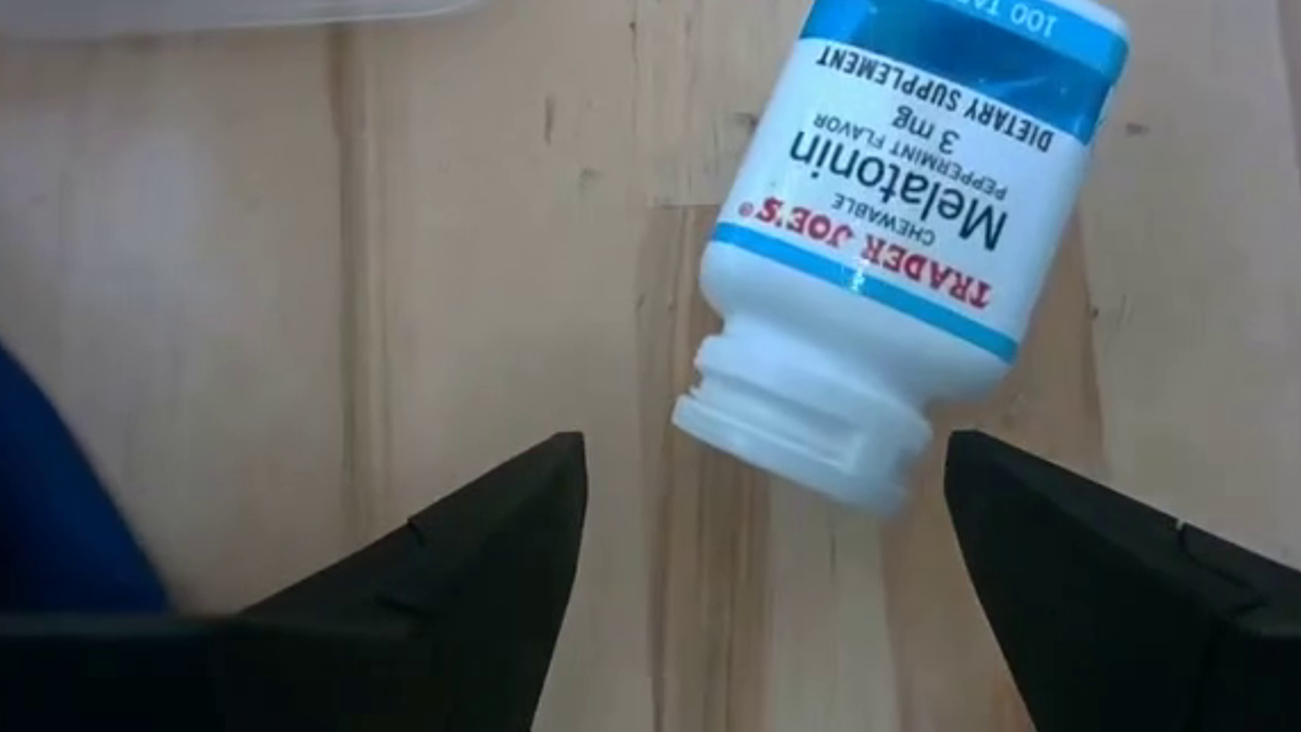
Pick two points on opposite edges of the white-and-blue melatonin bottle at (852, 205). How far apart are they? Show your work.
Real size ~ 4.7 cm
Endpoints: (739, 163), (1044, 278)
Size in the image = sqrt((1044 - 739)**2 + (278 - 163)**2) = 326 px
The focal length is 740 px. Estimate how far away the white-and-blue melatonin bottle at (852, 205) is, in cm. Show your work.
Distance from the camera = focal length * real size / size in the image = 740 * 4.7 / 326 = 10.7 cm
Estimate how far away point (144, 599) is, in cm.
13.1
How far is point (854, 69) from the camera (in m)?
0.11
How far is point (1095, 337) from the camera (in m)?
0.14
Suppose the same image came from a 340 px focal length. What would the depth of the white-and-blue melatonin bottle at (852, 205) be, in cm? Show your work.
Distance from the camera = focal length * real size / size in the image = 340 * 4.7 / 326 = 4.9 cm
